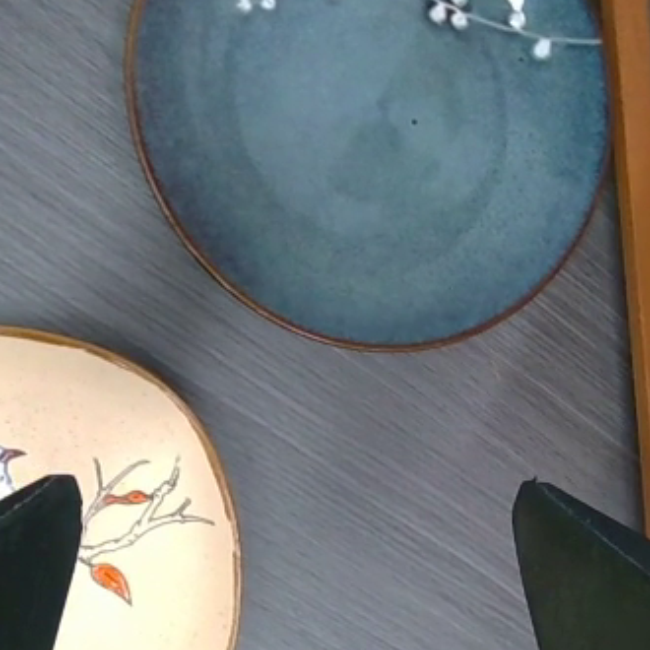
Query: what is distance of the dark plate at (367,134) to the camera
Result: 33.3 centimetres
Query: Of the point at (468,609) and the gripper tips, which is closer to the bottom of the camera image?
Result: the point at (468,609)
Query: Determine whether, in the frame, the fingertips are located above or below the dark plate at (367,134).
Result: below
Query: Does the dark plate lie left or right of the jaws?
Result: right
